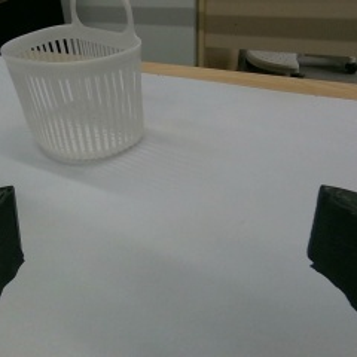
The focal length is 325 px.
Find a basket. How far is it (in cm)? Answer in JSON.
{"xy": [77, 95], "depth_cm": 26.0}
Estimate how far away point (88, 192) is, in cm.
26.8
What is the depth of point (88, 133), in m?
0.29
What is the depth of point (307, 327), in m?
0.16
